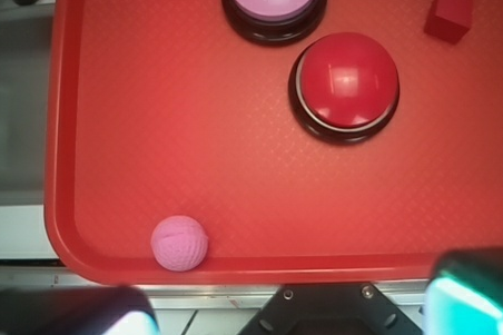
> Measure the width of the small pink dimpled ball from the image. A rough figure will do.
4 cm
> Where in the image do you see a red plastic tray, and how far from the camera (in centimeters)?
[159, 105], 31 cm
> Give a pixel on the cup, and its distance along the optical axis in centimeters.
I don't see any cup in this image.
